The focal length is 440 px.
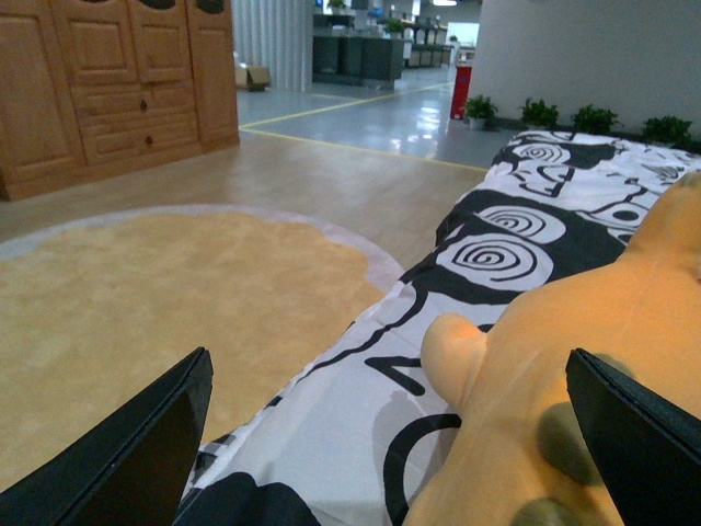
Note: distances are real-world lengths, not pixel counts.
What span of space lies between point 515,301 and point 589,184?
630mm

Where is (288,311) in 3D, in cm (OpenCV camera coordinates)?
(-18.9, 13.3, 132.7)

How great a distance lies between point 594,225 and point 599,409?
592 millimetres

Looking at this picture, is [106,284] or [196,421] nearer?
[196,421]

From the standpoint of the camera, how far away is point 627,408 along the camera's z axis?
8.3 cm

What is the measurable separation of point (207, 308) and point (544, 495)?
1.29 m

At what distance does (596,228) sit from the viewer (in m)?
0.59

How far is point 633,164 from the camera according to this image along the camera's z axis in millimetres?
910

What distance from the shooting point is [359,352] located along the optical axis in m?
0.33

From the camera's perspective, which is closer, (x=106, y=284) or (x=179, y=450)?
(x=179, y=450)

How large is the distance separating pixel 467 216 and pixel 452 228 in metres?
0.03

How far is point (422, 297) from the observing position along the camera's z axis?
15.94 inches

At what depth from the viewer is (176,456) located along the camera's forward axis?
0.09 m

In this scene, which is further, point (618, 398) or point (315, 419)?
point (315, 419)

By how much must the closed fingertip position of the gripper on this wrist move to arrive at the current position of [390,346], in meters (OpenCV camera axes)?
(0.022, 0.037, 0.232)

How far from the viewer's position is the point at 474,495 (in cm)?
13.8

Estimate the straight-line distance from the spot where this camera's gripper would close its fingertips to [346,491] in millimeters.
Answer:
156

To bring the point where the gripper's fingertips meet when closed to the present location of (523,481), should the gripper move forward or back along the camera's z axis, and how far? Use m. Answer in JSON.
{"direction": "forward", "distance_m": 0.029}

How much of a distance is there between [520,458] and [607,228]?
1.829ft

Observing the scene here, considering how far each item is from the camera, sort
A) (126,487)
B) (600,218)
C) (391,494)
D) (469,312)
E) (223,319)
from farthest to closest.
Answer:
(223,319) > (600,218) > (469,312) > (391,494) > (126,487)

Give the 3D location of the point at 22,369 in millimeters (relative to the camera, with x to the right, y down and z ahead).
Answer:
(-789, 245, 1037)

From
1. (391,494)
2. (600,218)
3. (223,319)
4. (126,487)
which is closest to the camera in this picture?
(126,487)

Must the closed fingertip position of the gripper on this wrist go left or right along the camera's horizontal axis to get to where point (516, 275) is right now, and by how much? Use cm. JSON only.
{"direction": "right", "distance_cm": 16.3}

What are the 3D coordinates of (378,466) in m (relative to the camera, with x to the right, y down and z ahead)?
(0.015, 0.109, 0.239)

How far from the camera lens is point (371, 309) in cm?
42.0

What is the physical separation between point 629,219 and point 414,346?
0.48 m

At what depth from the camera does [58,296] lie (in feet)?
4.36
